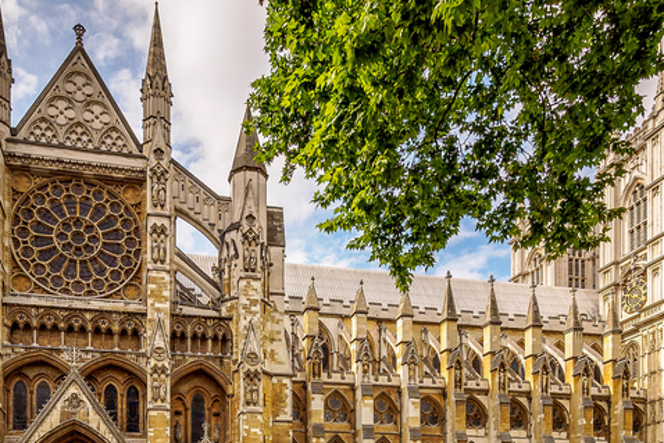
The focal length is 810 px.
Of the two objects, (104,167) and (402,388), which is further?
(402,388)

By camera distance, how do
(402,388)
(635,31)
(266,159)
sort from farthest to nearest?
(402,388) → (266,159) → (635,31)

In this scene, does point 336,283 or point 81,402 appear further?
point 336,283

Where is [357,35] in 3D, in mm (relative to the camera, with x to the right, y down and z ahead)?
(307, -2204, 9784)

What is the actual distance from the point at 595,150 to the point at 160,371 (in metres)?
21.9

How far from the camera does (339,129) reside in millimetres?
11779

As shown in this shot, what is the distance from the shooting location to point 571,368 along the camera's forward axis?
51127 mm

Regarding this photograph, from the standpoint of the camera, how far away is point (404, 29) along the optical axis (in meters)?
9.80

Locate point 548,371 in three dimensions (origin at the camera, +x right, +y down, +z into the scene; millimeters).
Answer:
(13368, 9282, 49684)

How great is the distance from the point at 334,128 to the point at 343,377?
114ft

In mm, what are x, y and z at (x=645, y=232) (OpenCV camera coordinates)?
(22305, 801, 57625)

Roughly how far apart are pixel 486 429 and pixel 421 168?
38134 millimetres

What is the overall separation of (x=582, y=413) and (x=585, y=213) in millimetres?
39107

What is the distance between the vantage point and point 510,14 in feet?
32.7

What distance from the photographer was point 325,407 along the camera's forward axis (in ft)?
146

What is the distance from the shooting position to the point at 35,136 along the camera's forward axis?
1311 inches

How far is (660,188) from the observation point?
55.4 metres

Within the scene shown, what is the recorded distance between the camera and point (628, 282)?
5794 centimetres

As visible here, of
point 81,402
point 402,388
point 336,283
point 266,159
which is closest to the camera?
point 266,159

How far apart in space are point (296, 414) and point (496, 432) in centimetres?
1238

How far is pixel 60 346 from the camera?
30.8m

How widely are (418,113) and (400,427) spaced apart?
3628 cm

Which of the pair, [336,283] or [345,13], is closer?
[345,13]
